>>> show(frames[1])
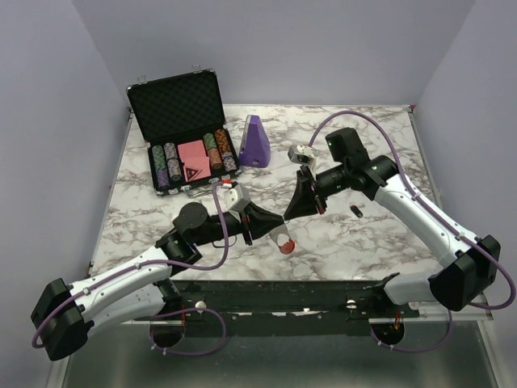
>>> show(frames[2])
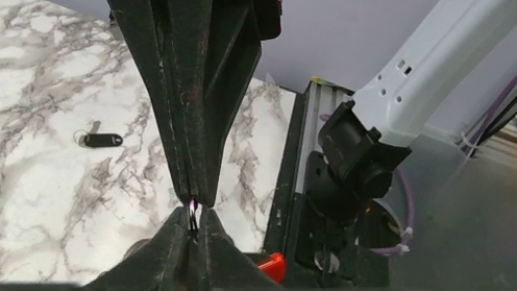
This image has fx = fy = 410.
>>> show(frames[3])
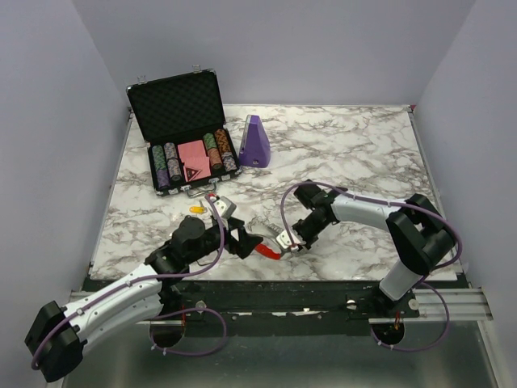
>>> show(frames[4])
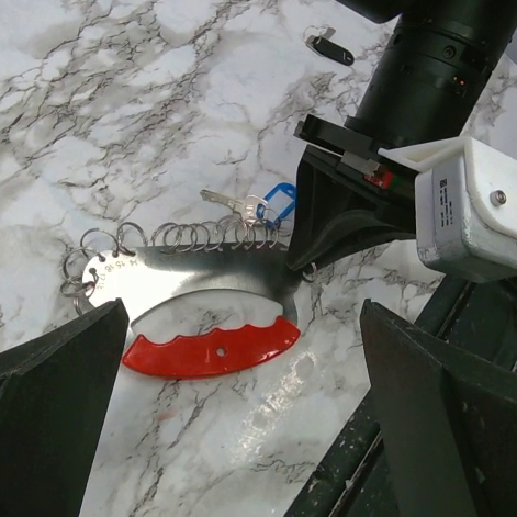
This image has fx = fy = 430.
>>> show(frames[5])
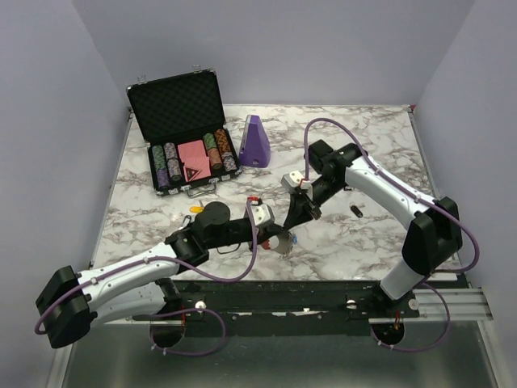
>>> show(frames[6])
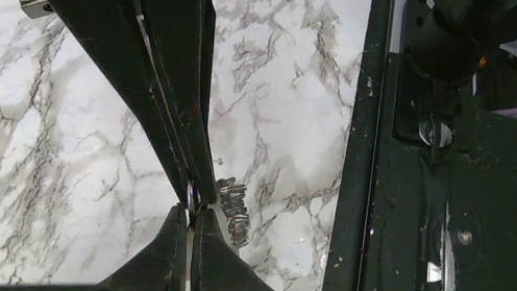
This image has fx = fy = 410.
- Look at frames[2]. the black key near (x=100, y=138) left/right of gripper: Left.
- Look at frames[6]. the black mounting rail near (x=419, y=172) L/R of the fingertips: Right.
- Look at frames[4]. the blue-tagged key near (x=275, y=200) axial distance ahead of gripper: 17.1 centimetres.
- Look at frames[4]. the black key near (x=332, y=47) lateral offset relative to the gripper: 8.0 centimetres right.
